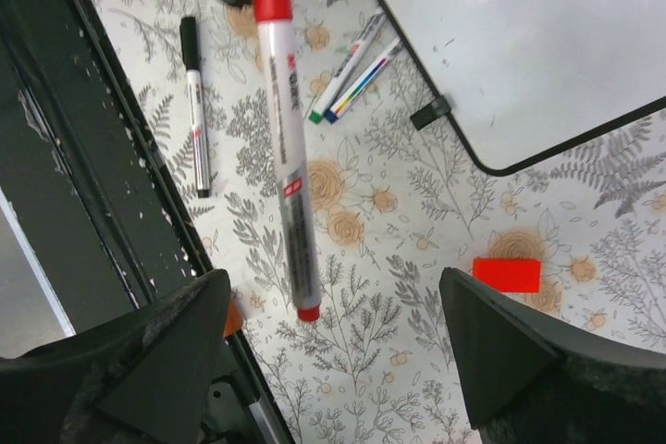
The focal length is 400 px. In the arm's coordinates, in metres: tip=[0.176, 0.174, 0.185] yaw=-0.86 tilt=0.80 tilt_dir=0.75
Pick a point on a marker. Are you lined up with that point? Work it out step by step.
Marker: pixel (290, 166)
Spot straight below the gripper: (345, 232)
Offset right in the image: about -0.012 m
Offset up in the image: about 0.038 m
Image right, in the arm's axes = (cos(yaw), sin(yaw)) = (cos(-0.86), sin(-0.86)) = (0.652, -0.758)
Image up, in the arm's axes = (-sin(yaw), cos(yaw)) = (0.758, 0.652)
Move = offset right * image right + offset up * image up = -0.012 * (0.652, -0.758) + 0.038 * (0.758, 0.652) = (0.021, 0.034) m
Goal = tip + move = (0.176, 0.174) + (0.021, 0.034) = (0.197, 0.208) m
Length of the move = sqrt(0.021^2 + 0.034^2) = 0.040 m
Lined up (within 0.02 m)? 0.040 >= 0.02, so no
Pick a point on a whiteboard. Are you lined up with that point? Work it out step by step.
Whiteboard: pixel (570, 75)
Spot straight below the gripper: (345, 232)
Offset right in the image: about 0.134 m
Offset up in the image: about 0.100 m
Image right, in the arm's axes = (cos(yaw), sin(yaw)) = (cos(-0.86), sin(-0.86)) = (0.652, -0.758)
Image up, in the arm's axes = (-sin(yaw), cos(yaw)) = (0.758, 0.652)
Move = offset right * image right + offset up * image up = 0.134 * (0.652, -0.758) + 0.100 * (0.758, 0.652) = (0.163, -0.036) m
Goal = tip + move = (0.176, 0.174) + (0.163, -0.036) = (0.339, 0.138) m
Length of the move = sqrt(0.163^2 + (-0.036)^2) = 0.167 m
Lined up (within 0.02 m)? 0.167 >= 0.02, so no
